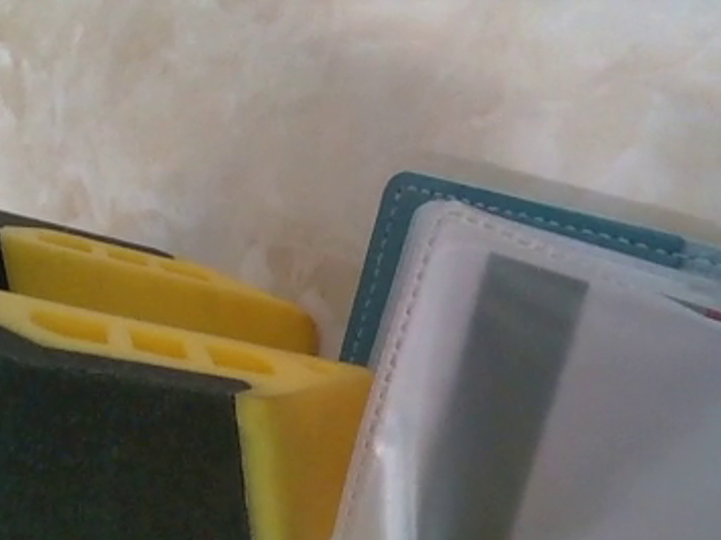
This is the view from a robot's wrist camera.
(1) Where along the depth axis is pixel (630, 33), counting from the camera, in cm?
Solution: 13.2
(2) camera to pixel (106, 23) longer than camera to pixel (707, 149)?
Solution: Yes
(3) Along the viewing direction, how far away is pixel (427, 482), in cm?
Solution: 12.2
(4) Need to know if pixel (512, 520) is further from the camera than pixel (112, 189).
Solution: No
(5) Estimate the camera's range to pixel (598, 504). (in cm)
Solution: 10.9
